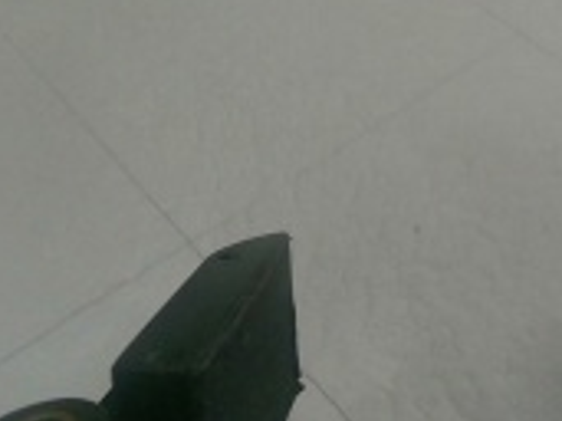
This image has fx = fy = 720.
> What is the distance between the camera and the surface at <159, 274>? In mm, please.
139 mm.
> For this image, determine the depth of the surface at <159, 320>. In mm, please.
79 mm.
> does the camera sit more than 62 mm from the surface at <113, 179>
Yes or no?
Yes.
